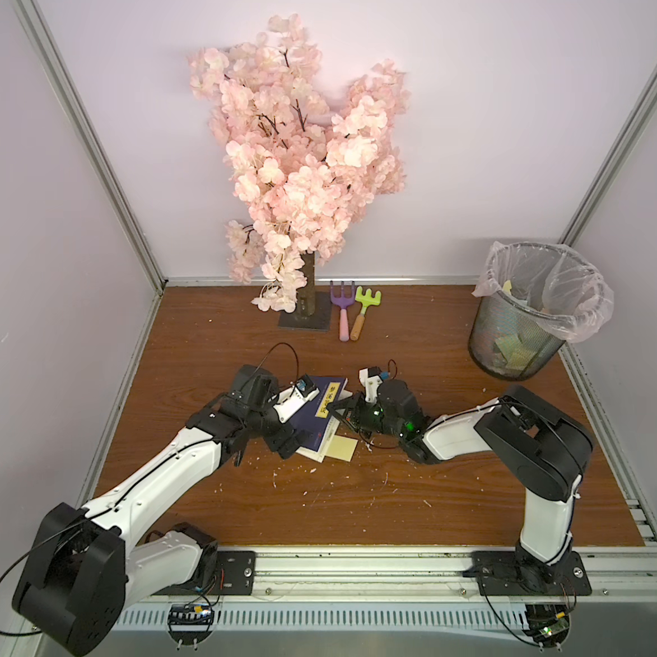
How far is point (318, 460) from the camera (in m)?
0.887
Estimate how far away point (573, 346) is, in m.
1.137
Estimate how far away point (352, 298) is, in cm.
119.1
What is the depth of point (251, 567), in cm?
75.6
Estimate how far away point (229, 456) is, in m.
0.615
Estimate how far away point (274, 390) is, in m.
0.793
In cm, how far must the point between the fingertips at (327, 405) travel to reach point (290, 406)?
17.7
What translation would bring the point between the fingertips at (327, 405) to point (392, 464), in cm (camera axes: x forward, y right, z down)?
-2.8, 14.2, 12.1
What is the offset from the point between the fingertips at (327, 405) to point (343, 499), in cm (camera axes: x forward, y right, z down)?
-7.4, 3.2, 17.8
